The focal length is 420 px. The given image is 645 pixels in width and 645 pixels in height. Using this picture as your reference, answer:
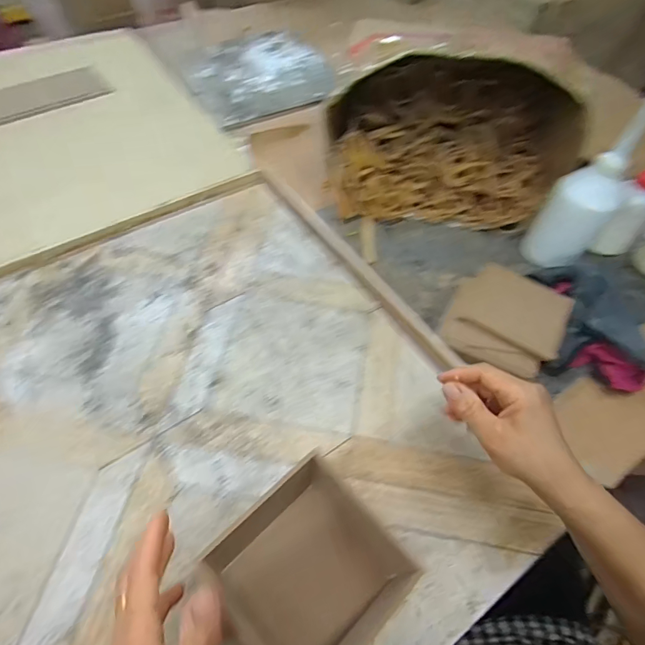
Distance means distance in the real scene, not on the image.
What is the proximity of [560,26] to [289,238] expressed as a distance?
1446 mm

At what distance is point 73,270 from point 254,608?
458 millimetres

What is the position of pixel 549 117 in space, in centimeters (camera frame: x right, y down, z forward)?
(31.1, -28.2, 57.0)

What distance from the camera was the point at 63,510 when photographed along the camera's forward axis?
0.39 meters

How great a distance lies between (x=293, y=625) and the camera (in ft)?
1.14

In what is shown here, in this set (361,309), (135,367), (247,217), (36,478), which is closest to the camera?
(36,478)

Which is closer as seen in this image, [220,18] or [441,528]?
[441,528]

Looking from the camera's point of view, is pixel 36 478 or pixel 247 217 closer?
pixel 36 478

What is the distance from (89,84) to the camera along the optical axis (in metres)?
0.79

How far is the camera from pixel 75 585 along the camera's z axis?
35.4 centimetres

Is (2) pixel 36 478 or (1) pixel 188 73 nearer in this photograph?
(2) pixel 36 478

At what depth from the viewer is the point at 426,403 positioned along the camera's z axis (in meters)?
0.46

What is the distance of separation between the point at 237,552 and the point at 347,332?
25.8cm

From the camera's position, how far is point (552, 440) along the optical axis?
317 millimetres

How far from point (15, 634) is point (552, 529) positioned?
46.6 centimetres

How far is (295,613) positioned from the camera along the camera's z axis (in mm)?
351

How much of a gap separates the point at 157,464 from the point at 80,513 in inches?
3.01

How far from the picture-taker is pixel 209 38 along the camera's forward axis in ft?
3.00

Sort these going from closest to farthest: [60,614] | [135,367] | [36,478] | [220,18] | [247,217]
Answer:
[60,614] < [36,478] < [135,367] < [247,217] < [220,18]

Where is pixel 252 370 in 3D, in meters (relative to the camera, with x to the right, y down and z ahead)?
(-0.079, 0.055, 0.469)

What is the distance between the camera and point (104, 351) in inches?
18.86

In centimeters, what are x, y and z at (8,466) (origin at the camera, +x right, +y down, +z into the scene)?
(-31.1, 14.3, 41.2)

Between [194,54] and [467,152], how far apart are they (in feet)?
2.16
